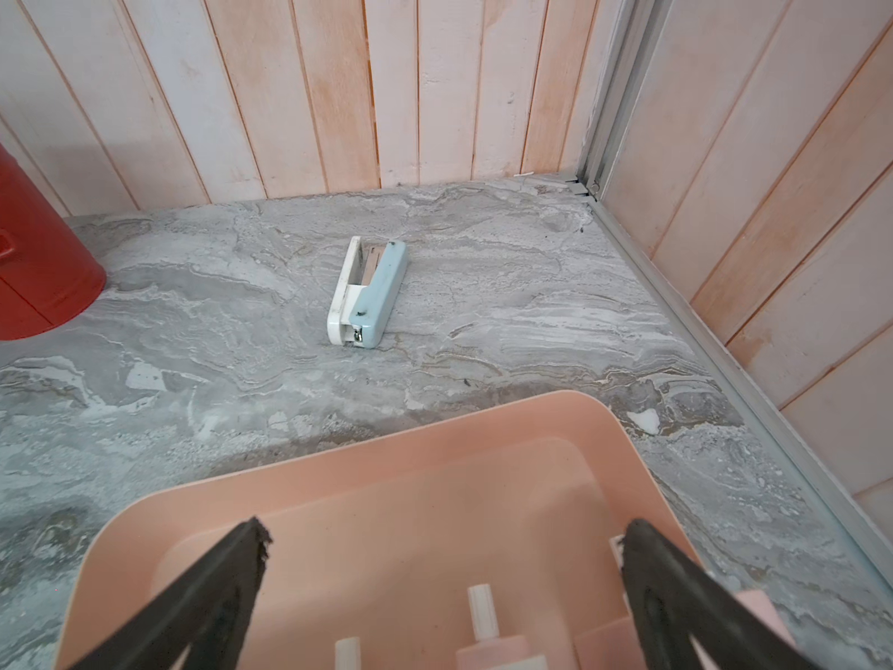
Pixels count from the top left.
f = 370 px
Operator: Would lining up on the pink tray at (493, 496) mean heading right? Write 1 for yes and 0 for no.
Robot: 1
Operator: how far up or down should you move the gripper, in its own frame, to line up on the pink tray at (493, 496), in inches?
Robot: down 3.7 inches
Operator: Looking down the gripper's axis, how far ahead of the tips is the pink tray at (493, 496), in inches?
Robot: 3.8 inches
